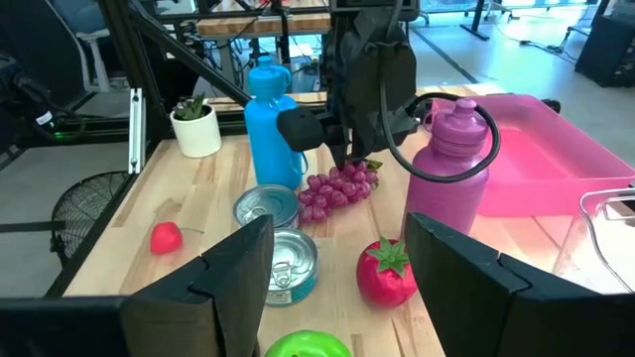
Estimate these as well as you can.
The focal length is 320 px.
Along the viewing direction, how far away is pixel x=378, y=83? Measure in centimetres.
27.6

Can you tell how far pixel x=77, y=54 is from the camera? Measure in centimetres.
220.3

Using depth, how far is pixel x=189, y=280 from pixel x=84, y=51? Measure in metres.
2.824

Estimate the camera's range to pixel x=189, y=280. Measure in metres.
0.063

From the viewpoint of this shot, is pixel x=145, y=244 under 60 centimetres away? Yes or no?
Yes

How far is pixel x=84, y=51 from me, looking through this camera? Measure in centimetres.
222.5

